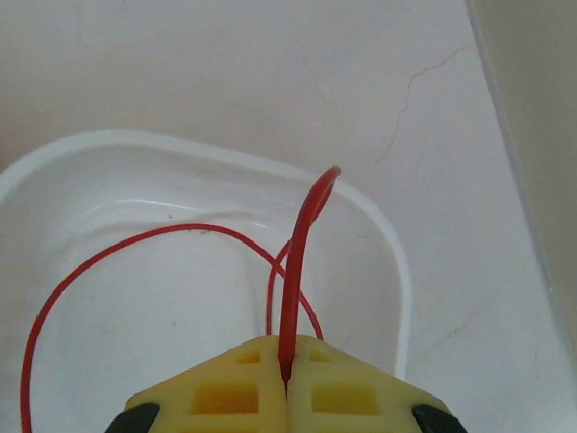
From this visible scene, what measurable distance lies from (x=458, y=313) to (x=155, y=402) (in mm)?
240

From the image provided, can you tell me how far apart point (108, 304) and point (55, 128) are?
8.5 centimetres

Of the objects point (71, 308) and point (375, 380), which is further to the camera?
point (71, 308)

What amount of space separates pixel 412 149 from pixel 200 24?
0.147 m

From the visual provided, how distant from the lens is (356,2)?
0.254 m

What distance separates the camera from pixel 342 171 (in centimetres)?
24.0

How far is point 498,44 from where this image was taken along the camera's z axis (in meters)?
0.322

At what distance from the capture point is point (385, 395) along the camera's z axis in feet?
0.221

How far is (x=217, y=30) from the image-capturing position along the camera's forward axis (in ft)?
0.718

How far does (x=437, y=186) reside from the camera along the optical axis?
26.5 cm

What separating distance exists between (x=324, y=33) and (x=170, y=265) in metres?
0.162

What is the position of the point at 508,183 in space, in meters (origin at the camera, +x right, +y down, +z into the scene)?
(0.155, -0.023, 0.290)

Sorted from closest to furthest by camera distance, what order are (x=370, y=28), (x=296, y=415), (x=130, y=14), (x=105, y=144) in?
1. (x=296, y=415)
2. (x=105, y=144)
3. (x=130, y=14)
4. (x=370, y=28)

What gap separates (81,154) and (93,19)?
0.102 m

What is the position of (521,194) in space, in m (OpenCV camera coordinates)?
(0.169, -0.016, 0.298)

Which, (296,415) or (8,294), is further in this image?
(8,294)

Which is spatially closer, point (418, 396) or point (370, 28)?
point (418, 396)

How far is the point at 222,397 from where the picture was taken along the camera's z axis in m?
0.073

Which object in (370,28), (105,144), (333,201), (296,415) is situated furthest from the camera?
(370,28)

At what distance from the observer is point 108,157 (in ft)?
0.472

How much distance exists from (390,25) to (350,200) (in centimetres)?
15.6

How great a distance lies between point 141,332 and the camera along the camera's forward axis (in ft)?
0.622

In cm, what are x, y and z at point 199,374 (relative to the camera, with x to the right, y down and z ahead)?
(-1.6, 2.8, 7.4)
